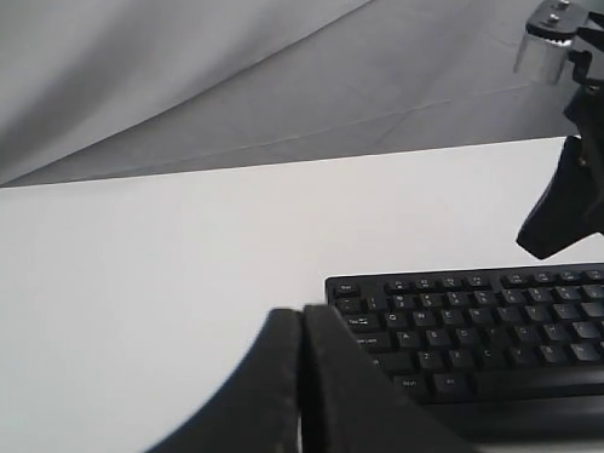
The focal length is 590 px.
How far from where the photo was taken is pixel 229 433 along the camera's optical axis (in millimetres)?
71

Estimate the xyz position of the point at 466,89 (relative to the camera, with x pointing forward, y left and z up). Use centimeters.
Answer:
(105.3, -29.0, 24.3)

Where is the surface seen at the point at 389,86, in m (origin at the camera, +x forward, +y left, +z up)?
(1.012, -0.148, 0.238)

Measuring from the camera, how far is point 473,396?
0.34 meters

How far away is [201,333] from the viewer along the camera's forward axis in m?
0.43

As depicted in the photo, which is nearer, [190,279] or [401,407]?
[401,407]

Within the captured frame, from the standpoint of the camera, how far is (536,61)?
31.0cm

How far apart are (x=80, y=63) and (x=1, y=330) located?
503mm

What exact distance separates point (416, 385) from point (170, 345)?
0.17 m

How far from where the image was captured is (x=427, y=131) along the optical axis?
1082mm

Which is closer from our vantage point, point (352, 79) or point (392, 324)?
point (392, 324)

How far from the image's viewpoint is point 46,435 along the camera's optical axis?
0.36 metres

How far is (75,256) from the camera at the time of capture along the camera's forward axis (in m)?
0.52

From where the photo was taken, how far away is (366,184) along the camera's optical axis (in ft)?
1.97

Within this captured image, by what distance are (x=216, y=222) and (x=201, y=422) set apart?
48.2cm

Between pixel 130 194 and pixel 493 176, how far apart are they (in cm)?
36.7

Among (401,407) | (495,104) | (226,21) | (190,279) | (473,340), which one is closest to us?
(401,407)

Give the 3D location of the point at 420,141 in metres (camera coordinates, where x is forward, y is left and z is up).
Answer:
(1.086, -0.216, 0.156)

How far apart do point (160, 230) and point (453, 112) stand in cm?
69.9

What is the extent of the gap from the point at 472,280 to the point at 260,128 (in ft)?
2.07

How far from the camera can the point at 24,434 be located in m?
0.36

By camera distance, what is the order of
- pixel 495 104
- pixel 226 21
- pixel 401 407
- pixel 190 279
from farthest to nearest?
1. pixel 495 104
2. pixel 226 21
3. pixel 190 279
4. pixel 401 407

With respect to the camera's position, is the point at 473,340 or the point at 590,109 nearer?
the point at 590,109
